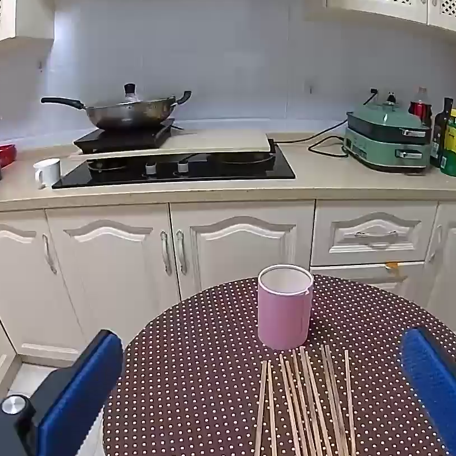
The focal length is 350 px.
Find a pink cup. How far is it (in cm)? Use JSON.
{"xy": [286, 306], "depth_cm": 47.0}
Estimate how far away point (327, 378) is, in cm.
45.0
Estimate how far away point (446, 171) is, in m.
1.100
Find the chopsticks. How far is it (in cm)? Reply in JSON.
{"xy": [308, 434], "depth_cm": 36.6}
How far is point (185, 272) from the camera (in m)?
1.014
